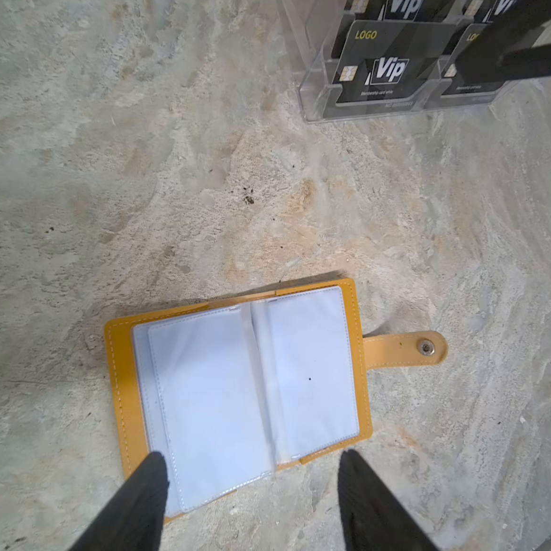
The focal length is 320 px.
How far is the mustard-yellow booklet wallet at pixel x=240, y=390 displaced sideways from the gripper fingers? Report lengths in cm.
left 0.8 cm
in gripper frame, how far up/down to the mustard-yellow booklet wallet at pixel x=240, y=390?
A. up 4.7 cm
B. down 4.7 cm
B
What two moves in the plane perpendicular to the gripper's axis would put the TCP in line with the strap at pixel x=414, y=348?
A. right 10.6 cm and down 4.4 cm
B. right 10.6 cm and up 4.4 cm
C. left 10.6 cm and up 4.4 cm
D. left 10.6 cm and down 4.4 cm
A
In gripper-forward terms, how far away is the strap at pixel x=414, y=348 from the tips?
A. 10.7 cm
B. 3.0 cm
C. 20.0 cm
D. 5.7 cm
A
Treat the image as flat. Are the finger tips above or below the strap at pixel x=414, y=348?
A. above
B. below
B
